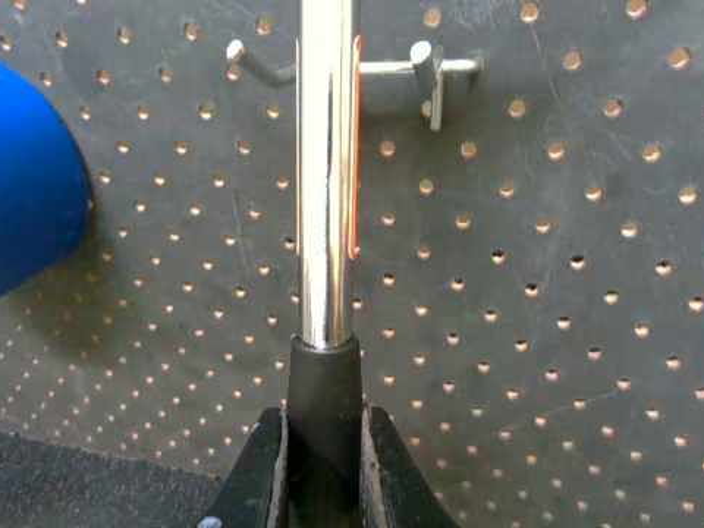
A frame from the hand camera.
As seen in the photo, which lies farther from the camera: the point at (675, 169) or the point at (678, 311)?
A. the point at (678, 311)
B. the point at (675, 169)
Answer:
A
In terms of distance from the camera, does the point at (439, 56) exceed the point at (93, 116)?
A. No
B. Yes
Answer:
A
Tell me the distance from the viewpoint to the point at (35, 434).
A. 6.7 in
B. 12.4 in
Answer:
B
